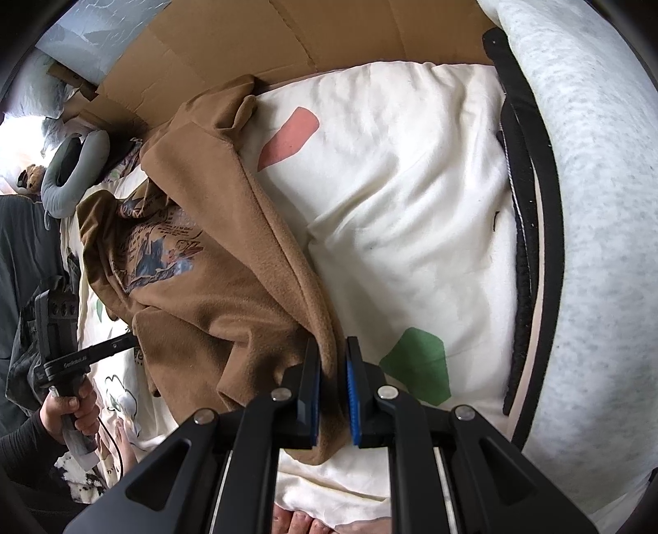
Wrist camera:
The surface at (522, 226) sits 11.7 centimeters from the camera.
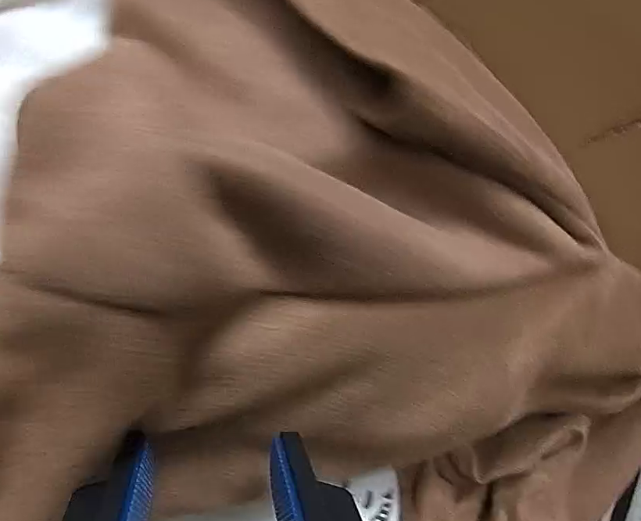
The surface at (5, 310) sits 8.7 centimeters from the camera.
